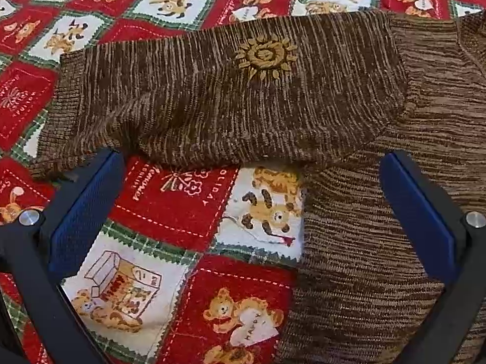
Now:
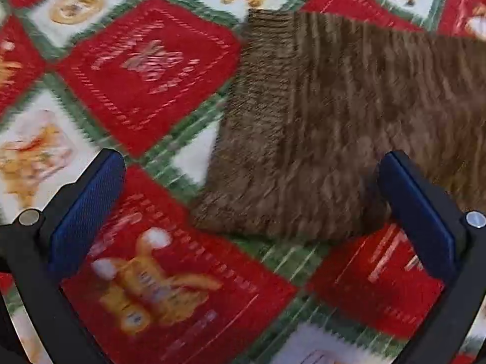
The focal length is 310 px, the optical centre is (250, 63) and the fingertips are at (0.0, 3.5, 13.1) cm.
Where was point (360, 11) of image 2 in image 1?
[137, 34]
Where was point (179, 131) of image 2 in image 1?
[26, 132]
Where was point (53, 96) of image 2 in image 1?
out of view
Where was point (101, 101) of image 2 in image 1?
out of view
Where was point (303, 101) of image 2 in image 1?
[89, 100]
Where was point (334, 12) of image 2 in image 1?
[117, 40]
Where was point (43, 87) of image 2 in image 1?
out of view
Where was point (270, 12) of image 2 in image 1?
[72, 52]
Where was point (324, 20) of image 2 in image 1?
[104, 48]
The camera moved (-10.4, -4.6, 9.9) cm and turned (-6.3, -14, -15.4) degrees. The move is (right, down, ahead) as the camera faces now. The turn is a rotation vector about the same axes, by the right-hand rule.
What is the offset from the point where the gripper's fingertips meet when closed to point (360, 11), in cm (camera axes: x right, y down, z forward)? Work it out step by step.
Same point in image 1: (137, 34)
Lens distortion: too large to triangulate
Depth by eye ~ 21.1 cm
Right of the camera ~ 7.9 cm
Down from the camera ~ -3.8 cm
From the fingertips = (right, down, depth) - fingertips = (7.9, -3.8, 21.1) - (0.0, 3.5, 13.1) = (7.9, -7.3, 8.0) cm
Between the fingers? no
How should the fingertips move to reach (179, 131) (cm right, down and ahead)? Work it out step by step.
Same point in image 1: (26, 132)
Lens distortion: noticeable, but triangulation still works here
With the camera's turn undone = (26, 132) rotated by (6.3, 14, 15.4) degrees = (122, 47)
Parallax in y = 47 - 131 = -84 px
Pixels from centre = 47 - 63 = -16 px
Depth = (focal length * move down - pixels from centre * move ahead) / parallax = (310 * (-4.6) - (-16) * 9.9) / (-84) = (-1426 - (-158.4)) / (-84) = -1267.6 / (-84) = 15.1 cm
Right of the camera ~ -3.6 cm
Down from the camera ~ 3.4 cm
From the fingertips = (right, down, depth) - fingertips = (-3.6, 3.4, 15.1) - (0.0, 3.5, 13.1) = (-3.6, -0.1, 2.0) cm
Between the fingers? no
